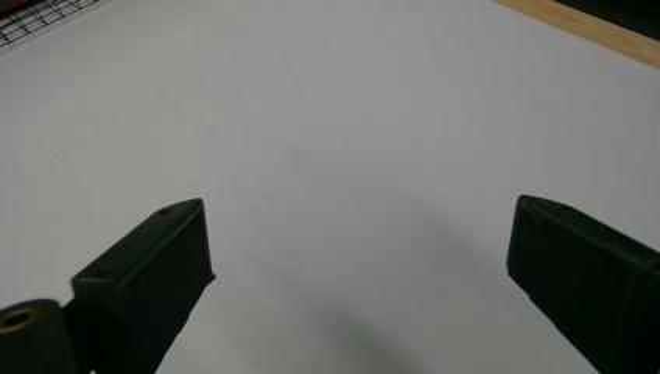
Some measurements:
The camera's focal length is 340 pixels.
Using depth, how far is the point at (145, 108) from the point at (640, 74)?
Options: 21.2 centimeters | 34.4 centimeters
34.4 centimeters

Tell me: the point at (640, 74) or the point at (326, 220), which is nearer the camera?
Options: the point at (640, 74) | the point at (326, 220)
the point at (326, 220)

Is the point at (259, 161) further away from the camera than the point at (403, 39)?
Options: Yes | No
No

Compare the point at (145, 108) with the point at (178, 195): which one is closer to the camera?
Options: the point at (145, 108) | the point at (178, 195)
the point at (178, 195)

